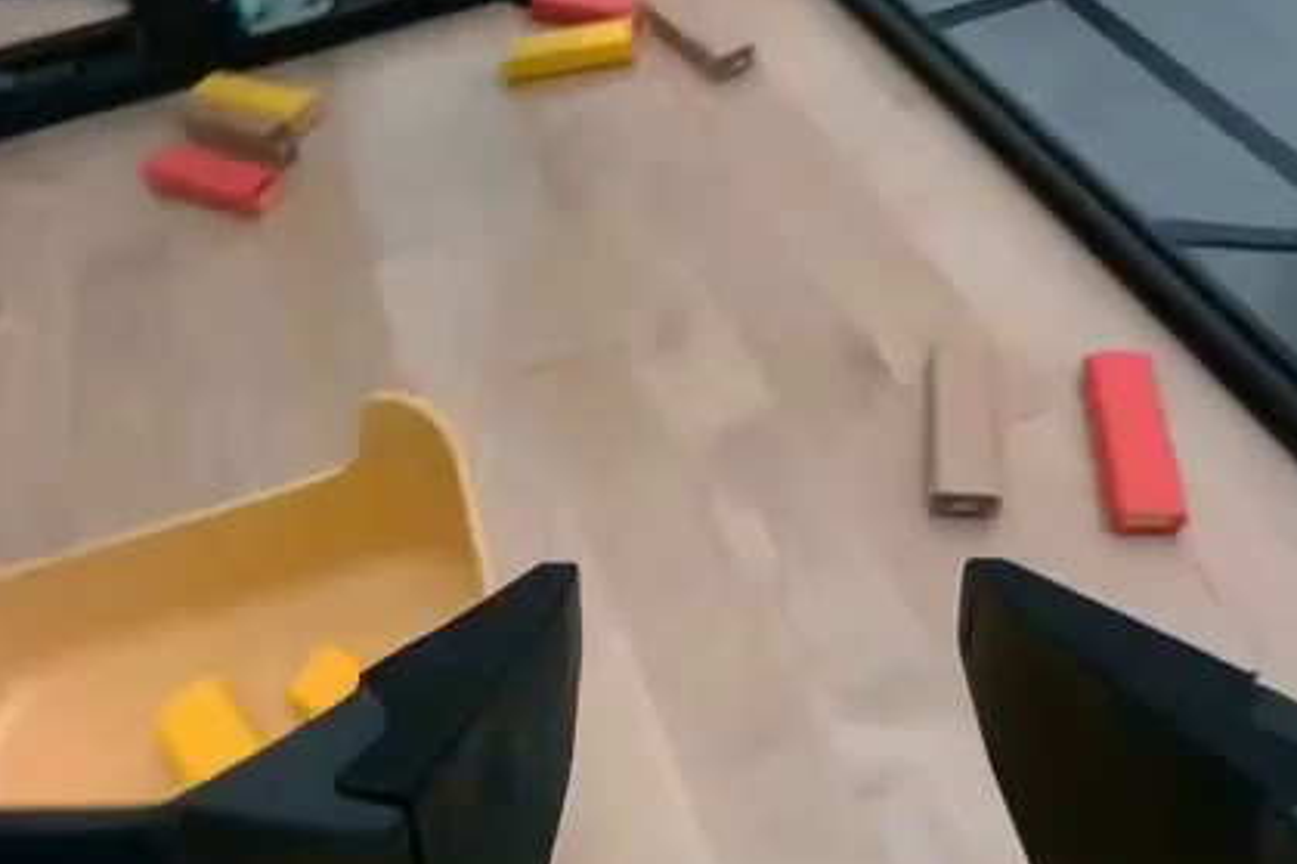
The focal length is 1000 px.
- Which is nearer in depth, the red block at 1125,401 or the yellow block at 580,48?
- the red block
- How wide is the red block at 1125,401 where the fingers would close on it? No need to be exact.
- around 3 cm
